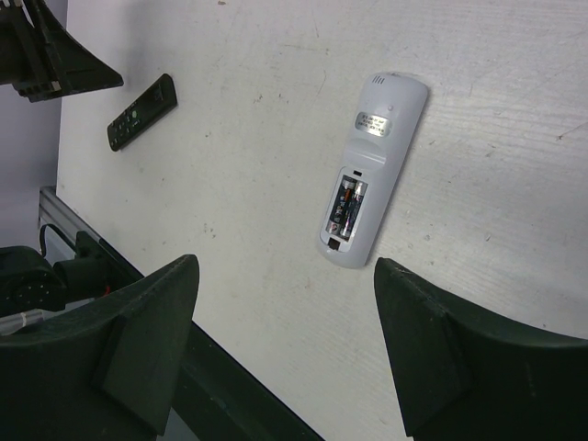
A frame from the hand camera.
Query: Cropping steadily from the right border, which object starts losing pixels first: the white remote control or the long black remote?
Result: the white remote control
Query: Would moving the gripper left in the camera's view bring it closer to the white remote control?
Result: no
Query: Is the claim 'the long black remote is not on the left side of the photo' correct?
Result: no
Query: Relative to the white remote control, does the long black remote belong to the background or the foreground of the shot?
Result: the background
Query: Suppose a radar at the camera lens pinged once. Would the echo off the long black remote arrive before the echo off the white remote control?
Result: no
